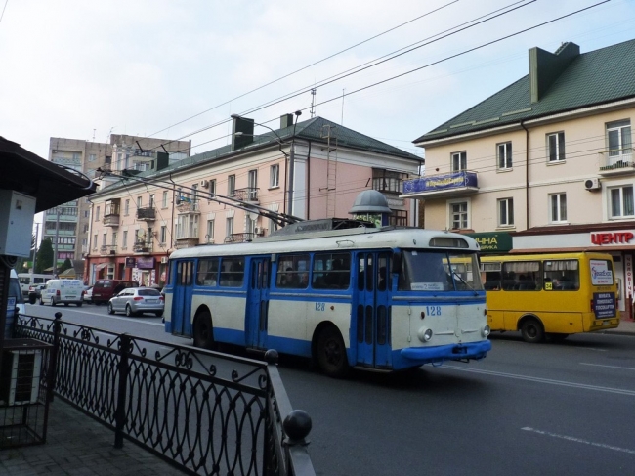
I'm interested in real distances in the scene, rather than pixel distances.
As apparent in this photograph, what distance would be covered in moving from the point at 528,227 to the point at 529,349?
13736 millimetres

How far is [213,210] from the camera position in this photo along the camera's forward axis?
45.1 metres

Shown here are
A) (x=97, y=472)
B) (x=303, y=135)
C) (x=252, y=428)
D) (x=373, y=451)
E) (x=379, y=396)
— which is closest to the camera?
(x=252, y=428)

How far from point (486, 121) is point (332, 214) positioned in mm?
11886

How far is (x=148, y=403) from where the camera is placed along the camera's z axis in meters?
5.79

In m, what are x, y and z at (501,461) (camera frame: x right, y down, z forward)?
(1.85, 2.25, 5.95)

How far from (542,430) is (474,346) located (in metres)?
3.18

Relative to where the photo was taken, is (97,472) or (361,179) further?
(361,179)

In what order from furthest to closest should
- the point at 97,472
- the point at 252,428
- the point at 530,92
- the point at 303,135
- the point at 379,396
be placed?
1. the point at 303,135
2. the point at 530,92
3. the point at 379,396
4. the point at 97,472
5. the point at 252,428

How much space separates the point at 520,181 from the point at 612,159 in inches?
177

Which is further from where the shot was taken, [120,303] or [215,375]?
[120,303]

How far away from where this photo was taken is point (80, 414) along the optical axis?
23.9ft

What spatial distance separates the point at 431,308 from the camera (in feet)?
32.3

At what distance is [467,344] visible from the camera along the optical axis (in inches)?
402

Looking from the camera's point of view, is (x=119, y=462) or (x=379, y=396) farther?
(x=379, y=396)

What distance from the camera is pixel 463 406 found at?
8602mm

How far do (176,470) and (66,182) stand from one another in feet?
9.20

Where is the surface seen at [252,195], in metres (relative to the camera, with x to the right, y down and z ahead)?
(-4.45, -2.88, 40.56)

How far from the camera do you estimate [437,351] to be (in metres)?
9.72

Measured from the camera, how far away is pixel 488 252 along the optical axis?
82.9 feet

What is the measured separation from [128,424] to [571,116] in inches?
1046

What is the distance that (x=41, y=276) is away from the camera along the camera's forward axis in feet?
227

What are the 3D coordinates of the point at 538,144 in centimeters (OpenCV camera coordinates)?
(1081, -458, 2892)
